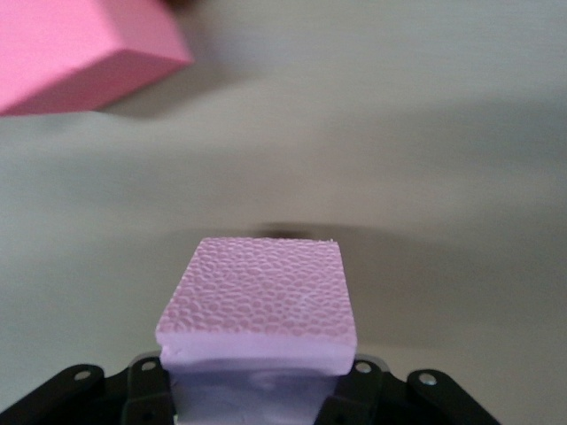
(1) How broad is the pale pink block seen at (262, 303)?
Options: 12.9 centimetres | 6.0 centimetres
Solution: 6.0 centimetres
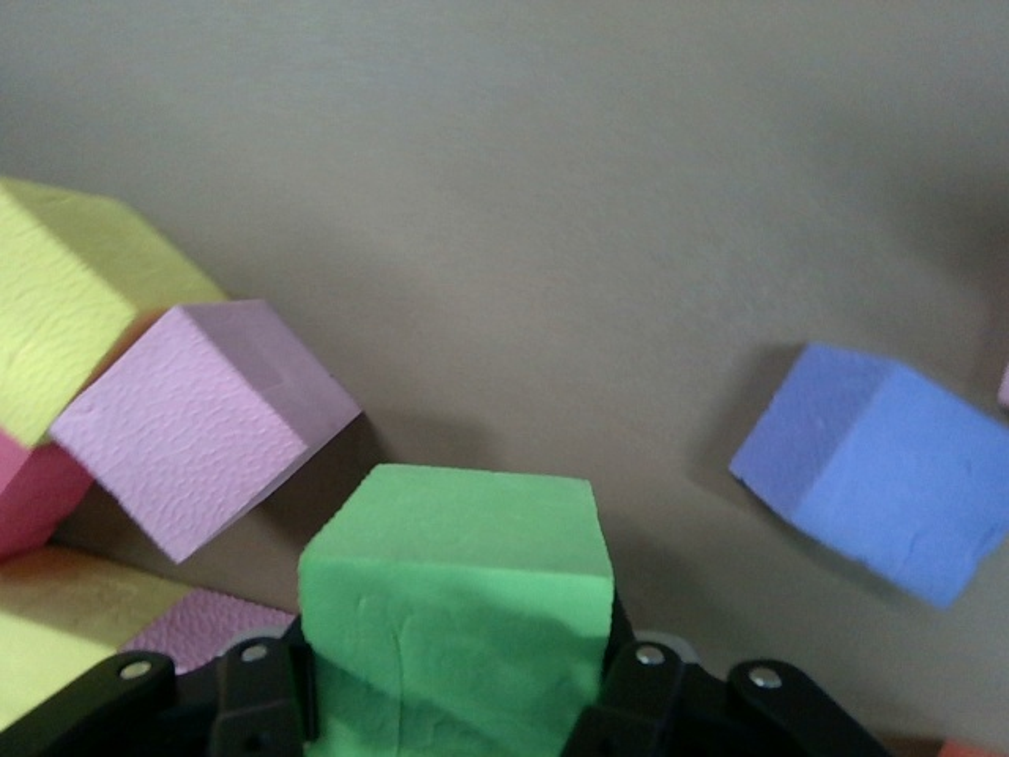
(2) How broad is the pink block seen at (218, 402)?
Options: 14.7 centimetres | 8.2 centimetres | 4.6 centimetres | 26.4 centimetres
Solution: 8.2 centimetres
